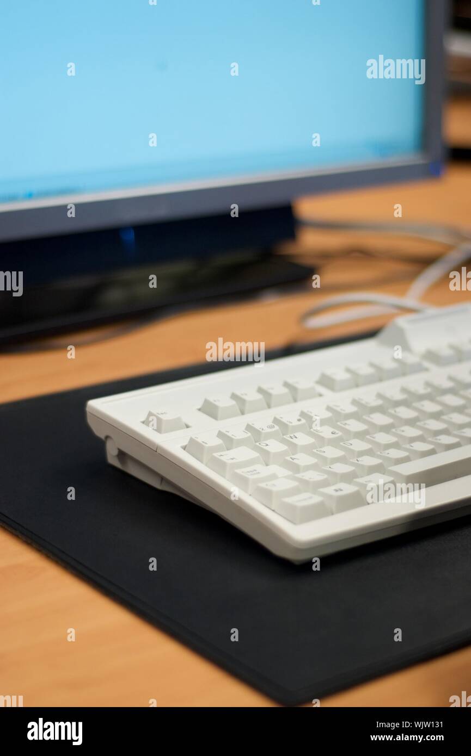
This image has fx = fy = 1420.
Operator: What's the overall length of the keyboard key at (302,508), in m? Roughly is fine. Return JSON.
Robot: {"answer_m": 0.03}
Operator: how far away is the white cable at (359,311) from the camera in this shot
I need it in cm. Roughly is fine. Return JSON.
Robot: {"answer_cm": 103}
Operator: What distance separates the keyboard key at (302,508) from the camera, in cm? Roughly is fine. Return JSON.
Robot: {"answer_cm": 70}
